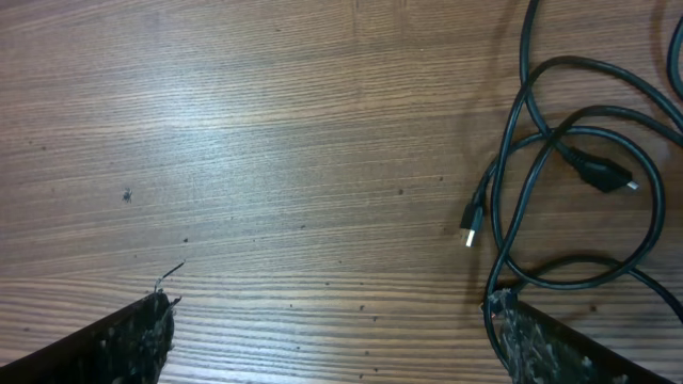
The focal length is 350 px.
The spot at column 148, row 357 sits 0.084 meters from the camera.
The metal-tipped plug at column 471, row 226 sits 0.255 meters from the camera.
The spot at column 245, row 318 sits 0.289 meters from the camera.
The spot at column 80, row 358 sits 0.062 meters from the camera.
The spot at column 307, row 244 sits 0.278 meters from the camera.
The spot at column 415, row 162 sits 0.264 meters from the camera.
